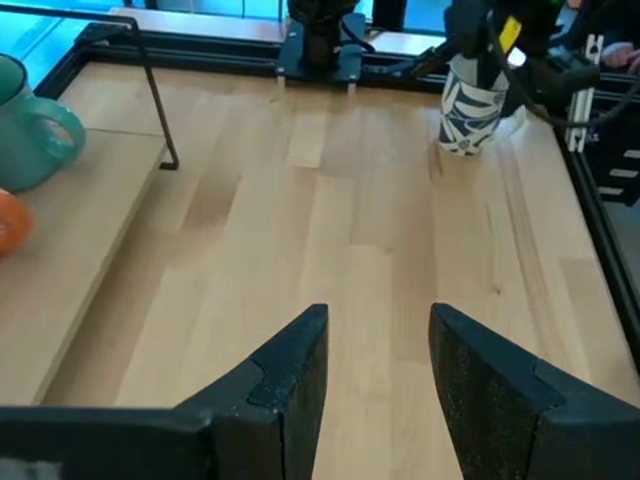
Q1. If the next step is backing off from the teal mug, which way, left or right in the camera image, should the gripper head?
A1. right

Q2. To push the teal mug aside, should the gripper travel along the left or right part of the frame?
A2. left

